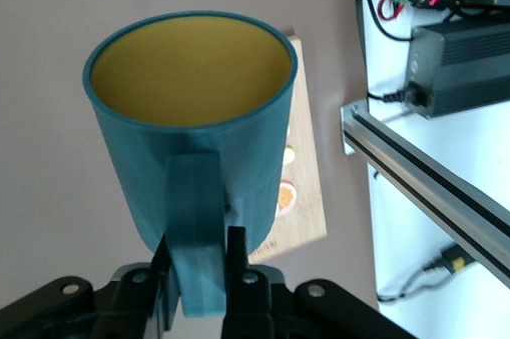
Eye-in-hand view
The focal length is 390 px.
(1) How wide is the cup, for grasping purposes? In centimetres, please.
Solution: around 6.7 centimetres
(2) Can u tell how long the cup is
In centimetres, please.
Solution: around 11.5 centimetres
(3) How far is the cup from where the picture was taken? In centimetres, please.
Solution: around 19.8 centimetres
